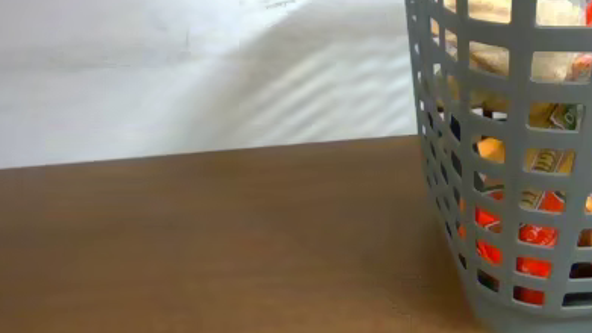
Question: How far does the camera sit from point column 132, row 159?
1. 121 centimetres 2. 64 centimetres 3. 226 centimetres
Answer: 2. 64 centimetres

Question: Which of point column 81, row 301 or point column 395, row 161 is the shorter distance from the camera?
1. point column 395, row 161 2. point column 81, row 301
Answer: 2. point column 81, row 301

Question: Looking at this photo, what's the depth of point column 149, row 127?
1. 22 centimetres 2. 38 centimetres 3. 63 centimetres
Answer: 3. 63 centimetres

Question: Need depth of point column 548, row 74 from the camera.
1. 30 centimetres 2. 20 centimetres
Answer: 2. 20 centimetres

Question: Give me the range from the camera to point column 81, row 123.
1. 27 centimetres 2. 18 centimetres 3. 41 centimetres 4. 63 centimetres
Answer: 4. 63 centimetres

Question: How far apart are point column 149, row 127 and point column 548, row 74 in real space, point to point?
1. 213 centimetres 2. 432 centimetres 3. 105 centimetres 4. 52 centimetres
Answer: 4. 52 centimetres

